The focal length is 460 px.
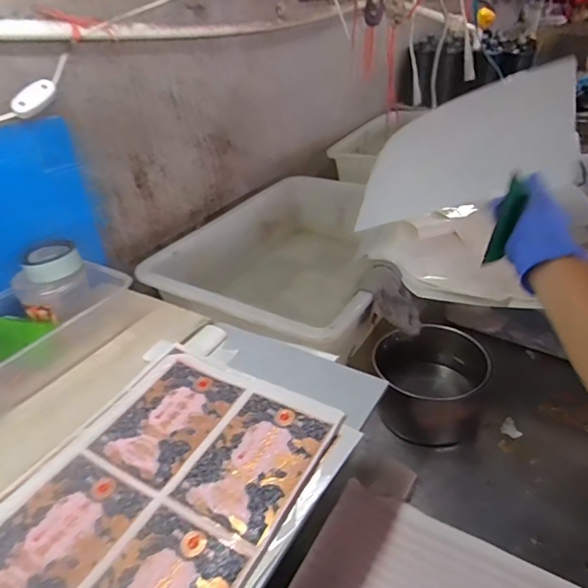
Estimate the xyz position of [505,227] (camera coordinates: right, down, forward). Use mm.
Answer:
(221, -70, 479)

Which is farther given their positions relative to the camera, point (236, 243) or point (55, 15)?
point (236, 243)

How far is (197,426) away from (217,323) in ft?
0.568

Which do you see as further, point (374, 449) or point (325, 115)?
point (325, 115)

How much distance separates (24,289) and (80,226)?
0.437 ft

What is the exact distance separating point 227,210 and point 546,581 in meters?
0.762

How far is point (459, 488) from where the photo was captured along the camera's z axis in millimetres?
524

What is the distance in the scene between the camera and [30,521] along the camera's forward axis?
0.388m

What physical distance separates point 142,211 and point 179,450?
17.65 inches

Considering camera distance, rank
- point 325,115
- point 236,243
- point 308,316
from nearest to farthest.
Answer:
point 308,316 → point 236,243 → point 325,115

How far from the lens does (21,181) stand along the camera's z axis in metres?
0.570

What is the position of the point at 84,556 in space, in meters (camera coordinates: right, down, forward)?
(-0.166, 0.209, 0.364)

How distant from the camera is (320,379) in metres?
0.537

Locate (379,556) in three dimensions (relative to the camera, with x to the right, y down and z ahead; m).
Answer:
(0.087, 0.267, 0.466)

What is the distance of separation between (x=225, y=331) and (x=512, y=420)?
0.389 meters

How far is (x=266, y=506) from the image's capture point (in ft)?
1.270

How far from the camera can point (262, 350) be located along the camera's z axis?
57.8 cm

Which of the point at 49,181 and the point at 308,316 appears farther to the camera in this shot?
the point at 308,316

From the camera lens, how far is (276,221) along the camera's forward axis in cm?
99.0

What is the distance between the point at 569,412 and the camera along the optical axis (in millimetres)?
594

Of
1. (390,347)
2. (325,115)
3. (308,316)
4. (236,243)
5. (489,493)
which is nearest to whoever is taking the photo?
(489,493)

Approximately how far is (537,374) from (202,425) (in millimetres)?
512

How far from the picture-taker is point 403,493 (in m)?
0.519
